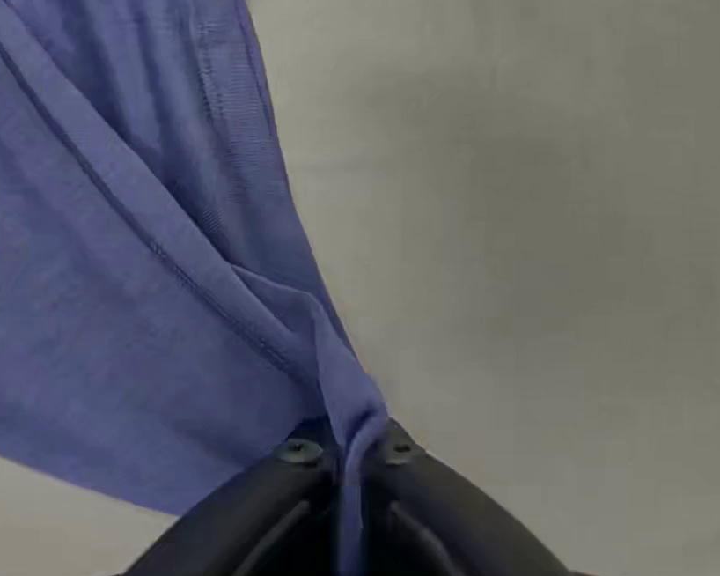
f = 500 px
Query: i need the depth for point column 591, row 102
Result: It's roughly 164 millimetres from the lens.
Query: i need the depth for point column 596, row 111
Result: It's roughly 164 millimetres from the lens.
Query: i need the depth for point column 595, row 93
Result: It's roughly 163 millimetres from the lens.
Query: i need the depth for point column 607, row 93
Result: It's roughly 163 millimetres from the lens.
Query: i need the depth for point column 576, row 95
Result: It's roughly 163 millimetres from the lens.
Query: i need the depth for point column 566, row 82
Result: It's roughly 163 millimetres from the lens.
